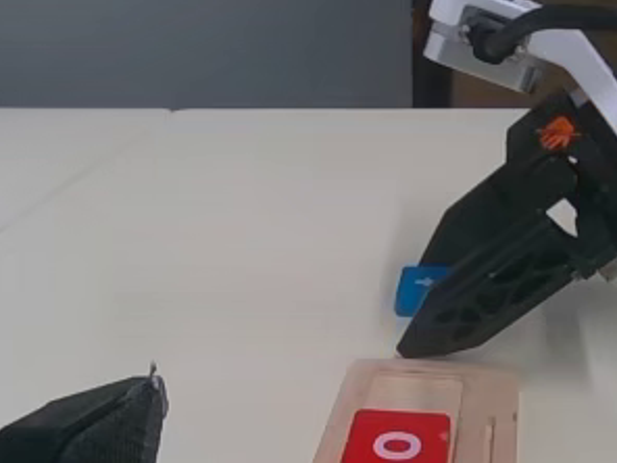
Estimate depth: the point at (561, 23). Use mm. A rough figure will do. Approx. 249 millimetres
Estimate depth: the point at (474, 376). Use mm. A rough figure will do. Approx. 260 millimetres
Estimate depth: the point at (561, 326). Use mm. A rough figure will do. Approx. 327 millimetres
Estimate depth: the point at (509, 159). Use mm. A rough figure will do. Approx. 304 millimetres
